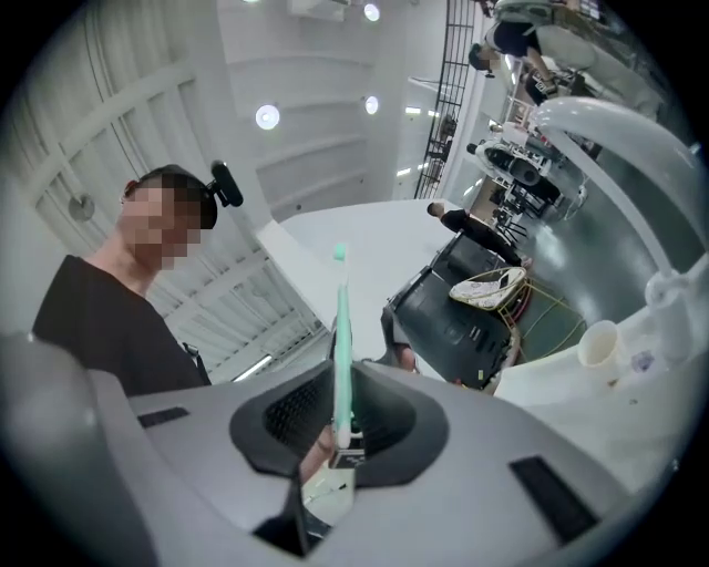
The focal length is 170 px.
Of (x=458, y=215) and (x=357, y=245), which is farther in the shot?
(x=357, y=245)

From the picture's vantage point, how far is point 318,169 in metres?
5.079

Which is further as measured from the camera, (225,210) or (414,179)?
(414,179)

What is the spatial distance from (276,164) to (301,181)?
3.465ft

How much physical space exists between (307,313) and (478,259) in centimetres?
303.2

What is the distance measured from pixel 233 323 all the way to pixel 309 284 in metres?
2.304

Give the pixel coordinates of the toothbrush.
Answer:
[343,331]

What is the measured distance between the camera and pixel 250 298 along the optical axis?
7.866 ft

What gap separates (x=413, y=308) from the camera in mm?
1186

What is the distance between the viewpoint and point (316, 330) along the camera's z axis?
166.42 inches

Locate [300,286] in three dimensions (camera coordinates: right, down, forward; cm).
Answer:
(-30.4, 1.9, 108.7)

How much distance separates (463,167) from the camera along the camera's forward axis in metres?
3.935

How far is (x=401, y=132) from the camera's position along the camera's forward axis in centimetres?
493.6

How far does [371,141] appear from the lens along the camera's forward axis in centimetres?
524.6

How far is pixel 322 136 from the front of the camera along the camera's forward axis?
4.301 m

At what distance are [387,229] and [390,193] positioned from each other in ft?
18.756

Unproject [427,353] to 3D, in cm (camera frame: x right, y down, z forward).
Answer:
(55.8, 49.1, 105.4)

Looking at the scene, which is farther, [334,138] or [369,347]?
[334,138]
